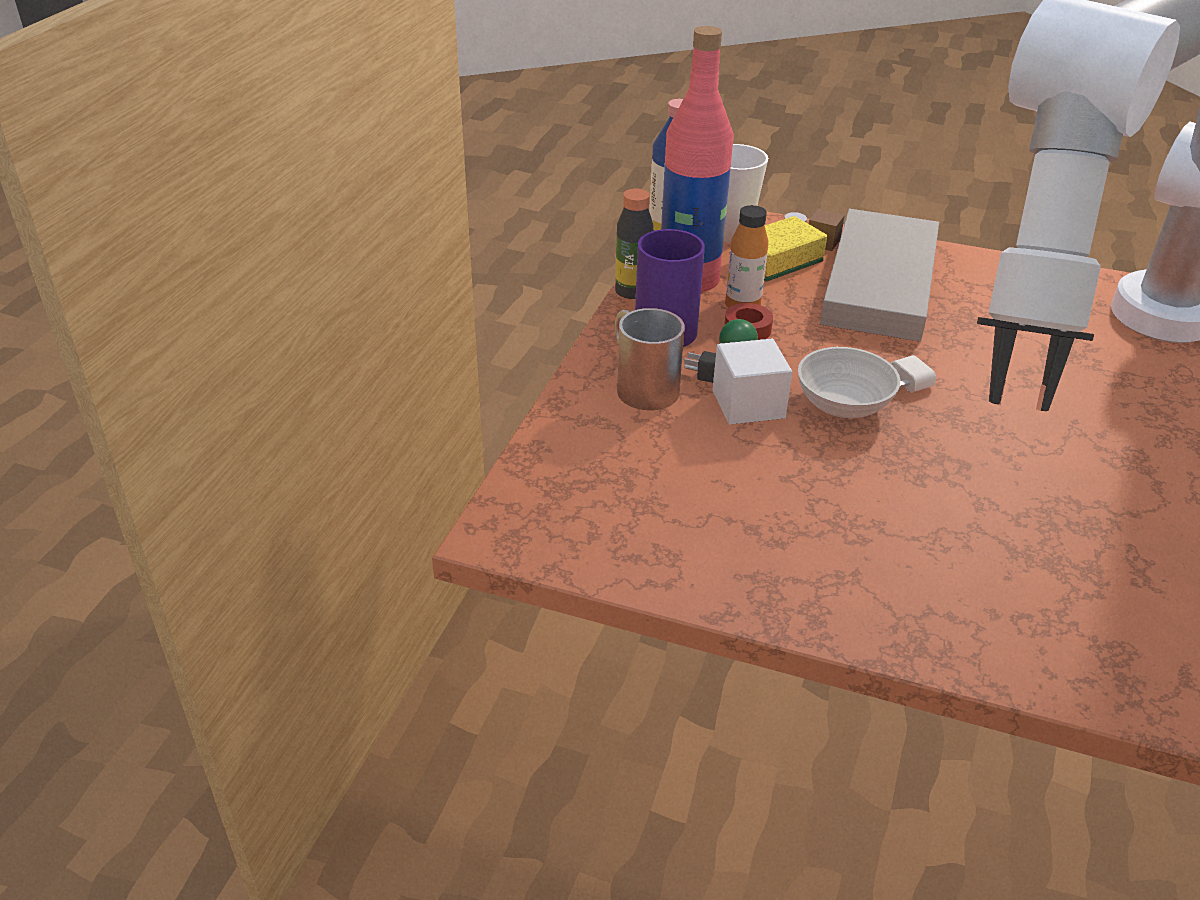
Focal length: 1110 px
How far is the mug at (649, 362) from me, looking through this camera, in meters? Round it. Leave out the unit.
1.1

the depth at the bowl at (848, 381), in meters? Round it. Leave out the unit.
1.2

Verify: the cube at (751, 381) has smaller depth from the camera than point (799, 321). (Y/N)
Y

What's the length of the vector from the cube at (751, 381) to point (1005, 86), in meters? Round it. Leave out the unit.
3.5

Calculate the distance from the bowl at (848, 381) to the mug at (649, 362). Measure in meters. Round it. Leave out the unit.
0.2

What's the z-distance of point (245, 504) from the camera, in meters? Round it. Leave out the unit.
1.3

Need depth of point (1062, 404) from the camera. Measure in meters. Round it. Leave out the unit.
1.2

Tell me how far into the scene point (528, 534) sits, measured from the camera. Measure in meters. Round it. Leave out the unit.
1.0

